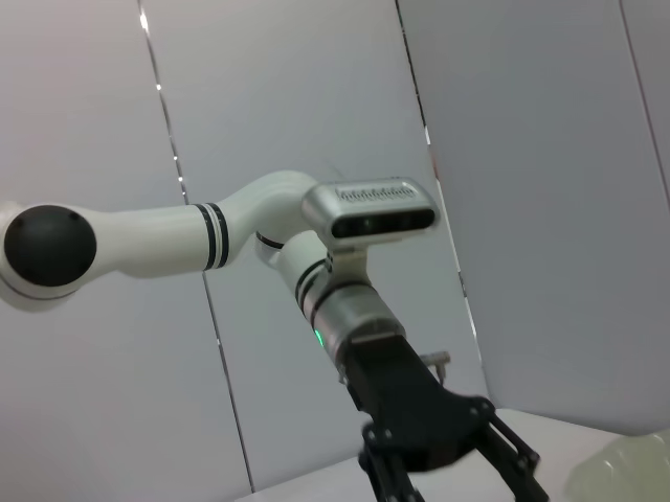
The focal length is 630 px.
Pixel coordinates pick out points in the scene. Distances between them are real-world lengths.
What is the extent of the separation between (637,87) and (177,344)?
0.661m

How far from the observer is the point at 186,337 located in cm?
89.9

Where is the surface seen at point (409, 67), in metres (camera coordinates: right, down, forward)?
(0.113, -0.310, 1.064)

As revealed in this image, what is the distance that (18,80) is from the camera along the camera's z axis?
861 mm

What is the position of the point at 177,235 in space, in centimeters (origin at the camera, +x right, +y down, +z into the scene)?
(-12.5, -1.3, 48.1)

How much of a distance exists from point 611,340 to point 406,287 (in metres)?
0.330

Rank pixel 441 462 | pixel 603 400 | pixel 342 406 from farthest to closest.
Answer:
pixel 342 406, pixel 603 400, pixel 441 462

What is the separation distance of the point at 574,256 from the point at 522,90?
22.9 centimetres

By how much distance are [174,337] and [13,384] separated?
0.207 metres

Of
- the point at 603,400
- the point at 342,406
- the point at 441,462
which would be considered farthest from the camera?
the point at 342,406

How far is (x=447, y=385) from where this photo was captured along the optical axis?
1011mm

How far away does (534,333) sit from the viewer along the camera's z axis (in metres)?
0.900

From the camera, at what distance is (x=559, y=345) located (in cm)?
85.8

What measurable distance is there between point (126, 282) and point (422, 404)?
59.5cm

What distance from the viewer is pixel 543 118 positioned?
0.815 meters

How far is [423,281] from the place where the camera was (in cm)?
102.0

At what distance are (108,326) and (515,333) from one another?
578mm

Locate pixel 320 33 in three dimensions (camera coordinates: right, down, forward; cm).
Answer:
(-3.4, -34.9, 101.7)

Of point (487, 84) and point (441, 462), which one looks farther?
point (487, 84)

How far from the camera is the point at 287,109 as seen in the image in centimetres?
98.5

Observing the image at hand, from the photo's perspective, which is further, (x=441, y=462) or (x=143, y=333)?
(x=143, y=333)

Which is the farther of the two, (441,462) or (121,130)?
(121,130)

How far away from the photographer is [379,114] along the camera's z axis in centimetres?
103.6
